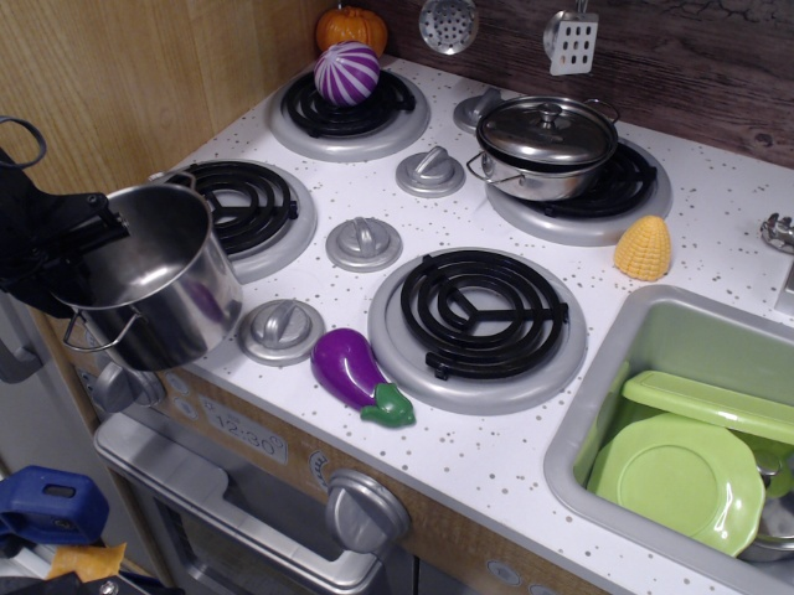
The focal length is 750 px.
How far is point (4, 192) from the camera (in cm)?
36.6
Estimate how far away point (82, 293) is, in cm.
42.5
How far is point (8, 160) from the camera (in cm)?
38.6
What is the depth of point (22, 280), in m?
0.40
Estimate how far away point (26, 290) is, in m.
0.41
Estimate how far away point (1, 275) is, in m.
0.40
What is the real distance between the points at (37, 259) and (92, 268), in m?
0.04
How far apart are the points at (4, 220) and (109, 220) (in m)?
0.05
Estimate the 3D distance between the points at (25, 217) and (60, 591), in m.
0.23
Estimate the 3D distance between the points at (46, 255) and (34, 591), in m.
0.23
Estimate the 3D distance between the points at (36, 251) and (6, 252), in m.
0.02
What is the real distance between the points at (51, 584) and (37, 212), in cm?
23.7
